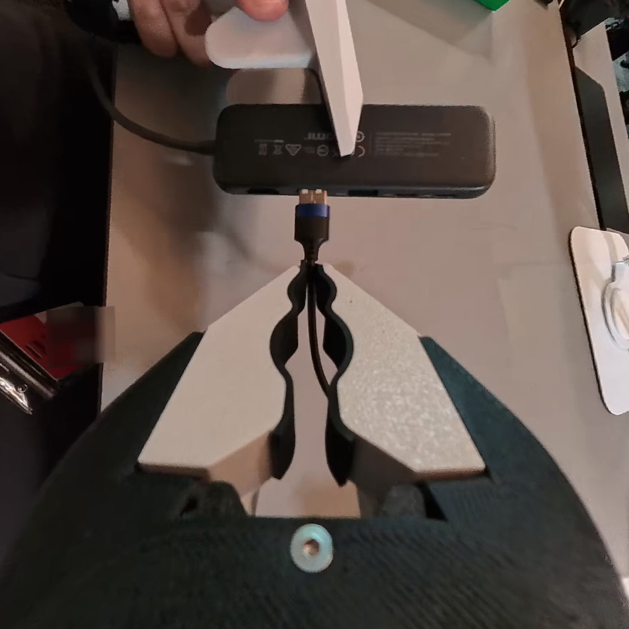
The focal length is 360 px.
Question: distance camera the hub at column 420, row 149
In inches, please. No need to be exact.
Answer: 6

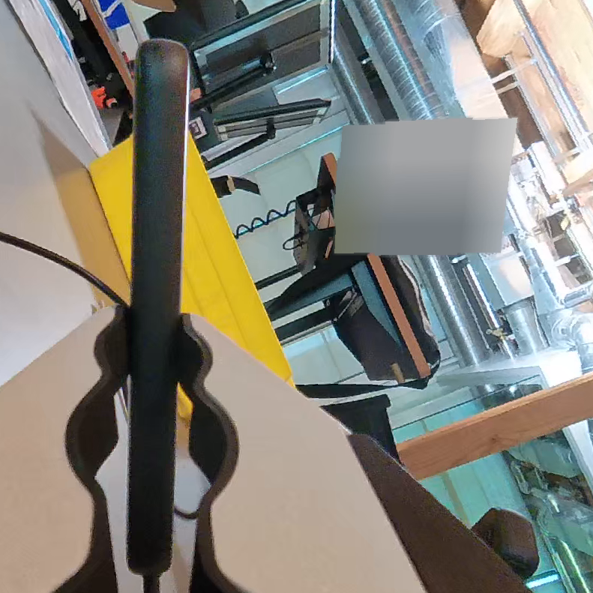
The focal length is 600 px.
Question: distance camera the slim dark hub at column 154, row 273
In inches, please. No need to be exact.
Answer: 5

